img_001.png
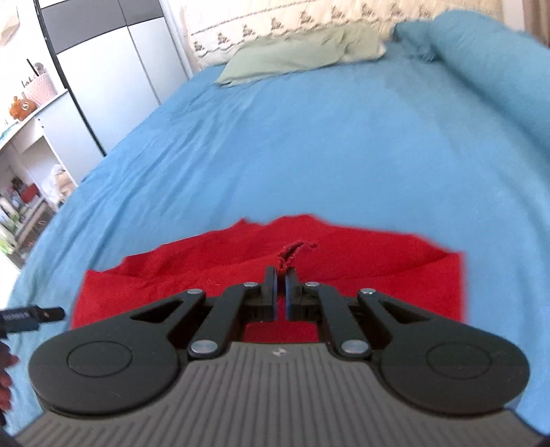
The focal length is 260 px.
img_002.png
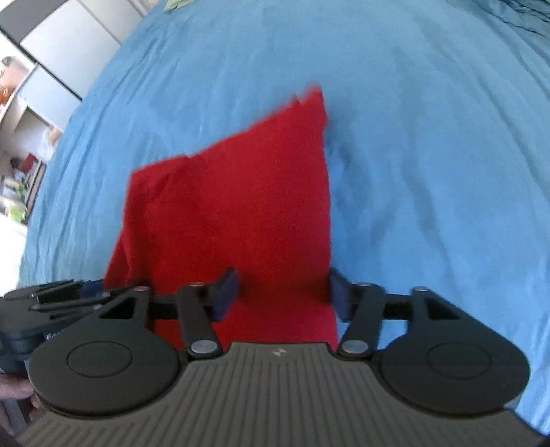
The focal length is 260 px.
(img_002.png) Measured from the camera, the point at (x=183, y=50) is 0.470 m away.
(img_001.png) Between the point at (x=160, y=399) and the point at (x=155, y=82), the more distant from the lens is the point at (x=155, y=82).
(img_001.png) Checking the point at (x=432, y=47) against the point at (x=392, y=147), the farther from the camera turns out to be the point at (x=432, y=47).
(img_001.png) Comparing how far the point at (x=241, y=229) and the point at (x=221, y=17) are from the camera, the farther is the point at (x=221, y=17).
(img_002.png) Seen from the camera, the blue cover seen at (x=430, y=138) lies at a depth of 0.180 m.
